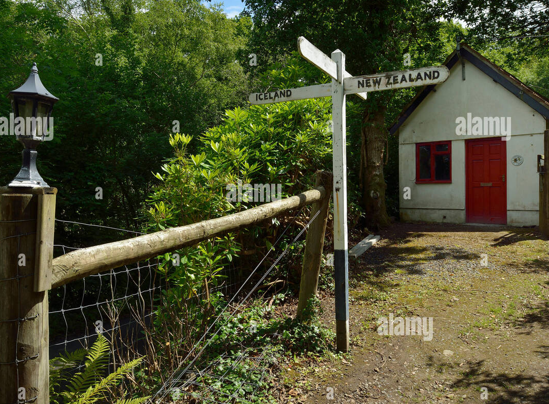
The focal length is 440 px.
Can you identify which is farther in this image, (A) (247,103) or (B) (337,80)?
(A) (247,103)

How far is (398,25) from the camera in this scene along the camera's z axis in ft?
38.0

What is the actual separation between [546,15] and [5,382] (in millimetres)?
20217

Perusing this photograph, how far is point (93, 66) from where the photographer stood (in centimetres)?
1348

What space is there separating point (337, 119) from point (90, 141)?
983 centimetres

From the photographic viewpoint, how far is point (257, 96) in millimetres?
4957

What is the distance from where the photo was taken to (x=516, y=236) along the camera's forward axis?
34.4 feet

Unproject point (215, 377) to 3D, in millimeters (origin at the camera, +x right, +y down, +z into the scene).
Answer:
(-511, 1526, 3743)

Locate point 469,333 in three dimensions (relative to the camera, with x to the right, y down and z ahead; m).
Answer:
(2.24, 1.51, 5.09)

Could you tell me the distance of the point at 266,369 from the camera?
401 centimetres

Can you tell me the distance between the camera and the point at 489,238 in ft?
34.3

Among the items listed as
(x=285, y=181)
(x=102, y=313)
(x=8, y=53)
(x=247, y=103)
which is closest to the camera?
(x=285, y=181)

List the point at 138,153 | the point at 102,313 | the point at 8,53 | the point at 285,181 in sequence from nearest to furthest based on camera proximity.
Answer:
the point at 285,181 < the point at 8,53 < the point at 102,313 < the point at 138,153

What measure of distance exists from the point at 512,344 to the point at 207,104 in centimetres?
1619

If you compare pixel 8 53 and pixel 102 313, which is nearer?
pixel 8 53

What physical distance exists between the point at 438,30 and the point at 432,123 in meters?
2.75

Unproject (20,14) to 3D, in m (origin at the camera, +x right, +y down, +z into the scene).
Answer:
(-5.96, -4.39, 10.15)

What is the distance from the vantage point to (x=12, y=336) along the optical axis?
1.63 metres

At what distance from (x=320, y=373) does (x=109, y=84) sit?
37.9 feet

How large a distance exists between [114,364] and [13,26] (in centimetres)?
981

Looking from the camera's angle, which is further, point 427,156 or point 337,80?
point 427,156

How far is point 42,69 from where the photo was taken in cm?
1041

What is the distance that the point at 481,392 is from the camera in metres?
3.72
